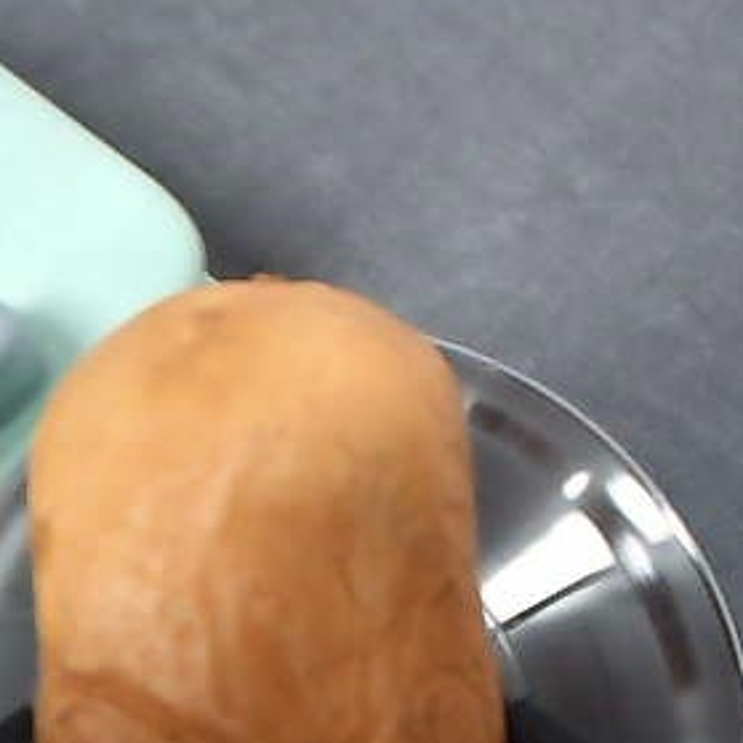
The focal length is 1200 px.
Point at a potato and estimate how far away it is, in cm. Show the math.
Position in the image: (267, 709)
Opposite edges: (39, 717), (495, 678)
Size in pixels = sqrt((495 - 39)^2 + (717 - 678)^2) = 458 px
Actual size ≈ 4.4 cm
Depth = focal length * actual size / size in pixels = 1200 * 4.4 / 458 = 11.5 cm
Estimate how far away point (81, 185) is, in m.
0.307
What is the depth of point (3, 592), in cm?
21.5
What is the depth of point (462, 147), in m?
0.433
